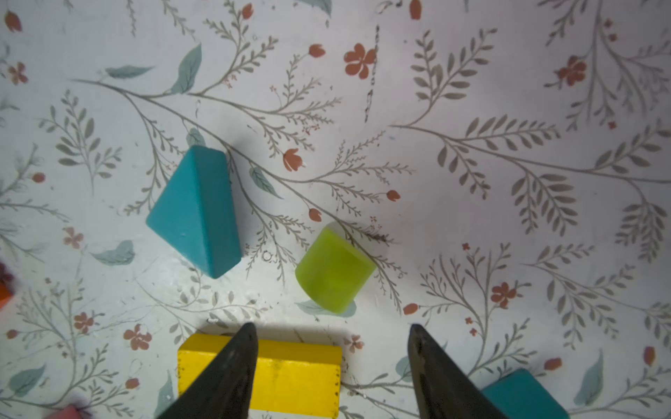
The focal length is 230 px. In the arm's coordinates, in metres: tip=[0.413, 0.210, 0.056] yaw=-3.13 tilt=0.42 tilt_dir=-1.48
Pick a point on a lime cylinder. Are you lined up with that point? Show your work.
Lime cylinder: pixel (334, 269)
Spot straight below the gripper: (335, 309)
Gap right in the picture ≈ -0.001 m
Gap up in the picture ≈ 0.020 m
Picture right, in the arm's axes = (cos(yaw), sin(yaw)) = (cos(-3.13), sin(-3.13)) = (-1.000, -0.012)
Picture up, in the arm's axes = (-sin(yaw), cos(yaw)) = (0.012, -1.000)
Move = gap right × picture right + gap up × picture up = -0.001 × (-1.000, -0.012) + 0.020 × (0.012, -1.000) = (0.001, -0.020) m
Goal = tip + move = (0.413, 0.210) + (0.001, -0.020) = (0.414, 0.190) m
Distance to move = √(0.001² + (-0.020)²) = 0.02002 m
Lined up (within 0.02 m)? 0.02002 ≥ 0.02, so no
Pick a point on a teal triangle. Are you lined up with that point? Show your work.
Teal triangle: pixel (192, 215)
Spot straight below the gripper: (335, 309)
Gap right in the picture ≈ -0.065 m
Gap up in the picture ≈ 0.045 m
Picture right, in the arm's axes = (cos(yaw), sin(yaw)) = (cos(-3.13), sin(-3.13)) = (-1.000, -0.012)
Picture up, in the arm's axes = (-sin(yaw), cos(yaw)) = (0.012, -1.000)
Move = gap right × picture right + gap up × picture up = -0.065 × (-1.000, -0.012) + 0.045 × (0.012, -1.000) = (0.066, -0.044) m
Goal = tip + move = (0.413, 0.210) + (0.066, -0.044) = (0.479, 0.166) m
Distance to move = √(0.066² + (-0.044)²) = 0.079 m
Lined up (within 0.02 m)? 0.079 ≥ 0.02, so no
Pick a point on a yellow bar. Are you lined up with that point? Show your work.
Yellow bar: pixel (297, 376)
Spot straight below the gripper: (335, 309)
Gap right in the picture ≈ -0.020 m
Gap up in the picture ≈ -0.036 m
Picture right, in the arm's axes = (cos(yaw), sin(yaw)) = (cos(-3.13), sin(-3.13)) = (-1.000, -0.012)
Picture up, in the arm's axes = (-sin(yaw), cos(yaw)) = (0.012, -1.000)
Move = gap right × picture right + gap up × picture up = -0.020 × (-1.000, -0.012) + (-0.036) × (0.012, -1.000) = (0.020, 0.036) m
Goal = tip + move = (0.413, 0.210) + (0.020, 0.036) = (0.433, 0.246) m
Distance to move = √(0.020² + 0.036²) = 0.041 m
Lined up (within 0.02 m)? 0.041 ≥ 0.02, so no
